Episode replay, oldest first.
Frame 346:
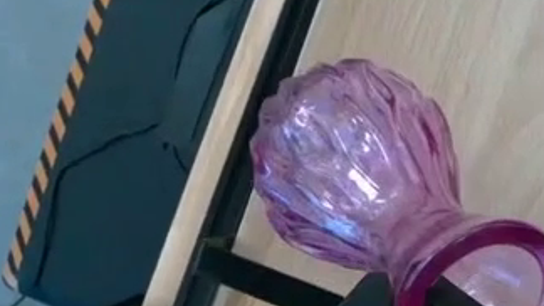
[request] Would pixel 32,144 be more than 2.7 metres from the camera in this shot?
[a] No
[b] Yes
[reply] a
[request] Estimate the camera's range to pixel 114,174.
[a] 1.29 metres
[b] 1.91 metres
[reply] a
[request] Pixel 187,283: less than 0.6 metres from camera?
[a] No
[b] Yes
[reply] b
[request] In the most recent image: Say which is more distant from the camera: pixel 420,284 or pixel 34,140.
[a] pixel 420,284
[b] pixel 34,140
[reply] b
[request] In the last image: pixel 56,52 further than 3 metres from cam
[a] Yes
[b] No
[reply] b
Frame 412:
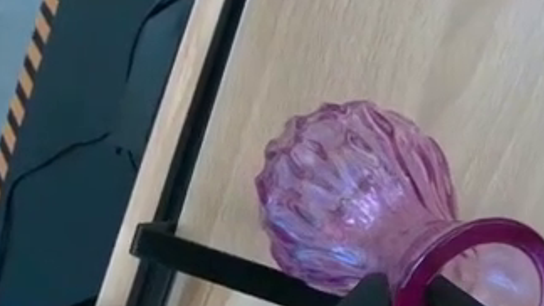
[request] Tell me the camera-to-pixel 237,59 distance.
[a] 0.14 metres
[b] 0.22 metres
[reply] b
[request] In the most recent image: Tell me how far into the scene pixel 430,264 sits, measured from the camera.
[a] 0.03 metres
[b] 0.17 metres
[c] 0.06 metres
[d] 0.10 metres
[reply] d
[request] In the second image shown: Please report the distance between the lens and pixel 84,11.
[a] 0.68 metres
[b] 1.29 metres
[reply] b
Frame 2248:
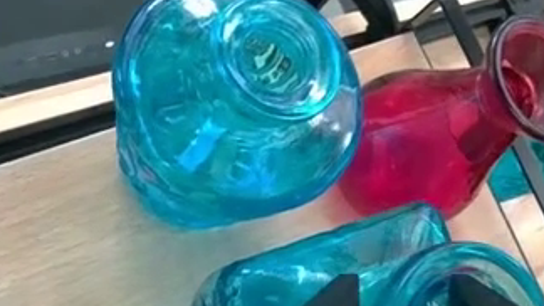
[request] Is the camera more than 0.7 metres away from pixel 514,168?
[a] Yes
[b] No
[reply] b
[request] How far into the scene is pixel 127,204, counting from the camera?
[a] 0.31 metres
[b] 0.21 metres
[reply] b
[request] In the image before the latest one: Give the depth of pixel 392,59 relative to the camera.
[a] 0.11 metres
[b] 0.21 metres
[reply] b
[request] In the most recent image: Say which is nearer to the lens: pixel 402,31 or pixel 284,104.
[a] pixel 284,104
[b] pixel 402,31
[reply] a
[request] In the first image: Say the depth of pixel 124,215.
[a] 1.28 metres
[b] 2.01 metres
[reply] a
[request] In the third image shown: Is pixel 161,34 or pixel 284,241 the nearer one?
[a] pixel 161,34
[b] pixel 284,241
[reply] a
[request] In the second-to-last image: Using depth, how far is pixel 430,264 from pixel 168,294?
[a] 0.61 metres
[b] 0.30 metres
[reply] b
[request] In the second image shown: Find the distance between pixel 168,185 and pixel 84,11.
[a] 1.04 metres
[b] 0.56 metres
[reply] a
